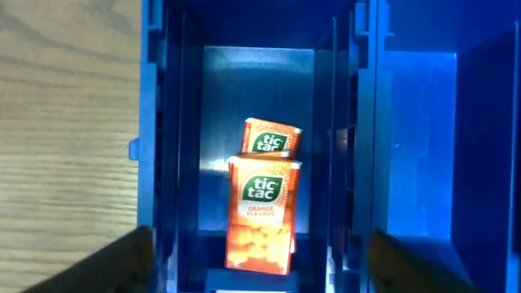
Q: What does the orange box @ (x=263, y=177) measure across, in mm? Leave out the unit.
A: 36
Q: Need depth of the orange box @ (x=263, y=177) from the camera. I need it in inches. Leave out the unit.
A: 5.7
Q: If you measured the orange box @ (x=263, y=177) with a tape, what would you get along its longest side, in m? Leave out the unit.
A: 0.066
